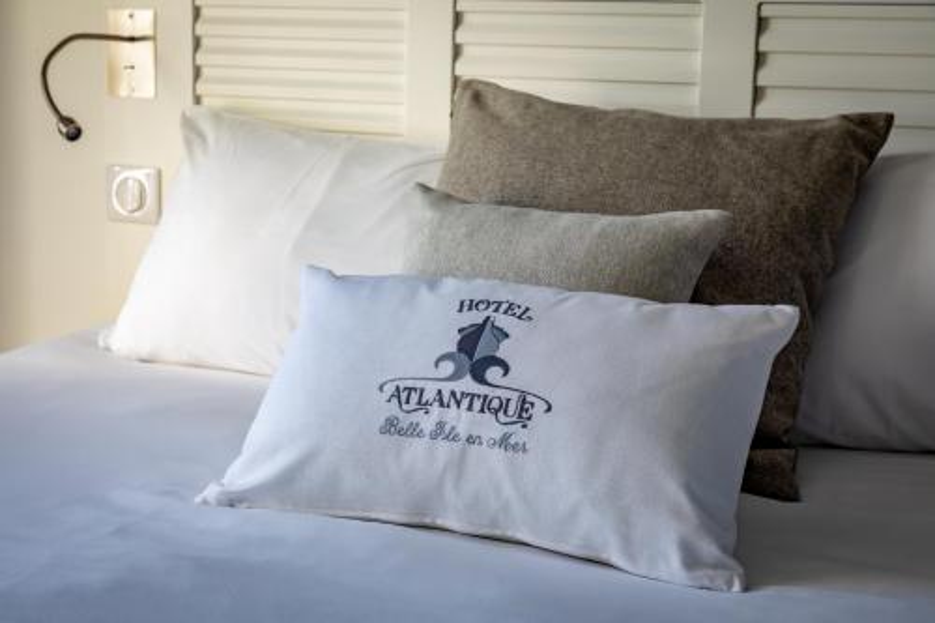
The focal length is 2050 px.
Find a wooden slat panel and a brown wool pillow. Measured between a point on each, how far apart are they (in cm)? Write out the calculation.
Wooden slat panel: at (580, 30), depth ≈ 289.9 cm
Brown wool pillow: at (687, 174), depth ≈ 250.4 cm
Gap across the image ≈ 25.4 cm
Depth gap = 289.9 - 250.4 = 39.5 cm
Straight-line distance = sqrt(gap across the image^2 + depth gap^2) = sqrt(25.4^2 + 39.5^2) = 47.0 cm
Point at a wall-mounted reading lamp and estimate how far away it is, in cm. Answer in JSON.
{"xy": [116, 60], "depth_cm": 316.3}
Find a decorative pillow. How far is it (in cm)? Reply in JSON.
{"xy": [520, 420], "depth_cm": 213.9}
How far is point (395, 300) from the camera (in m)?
2.262
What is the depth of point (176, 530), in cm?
215.3
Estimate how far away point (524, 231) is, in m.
2.381
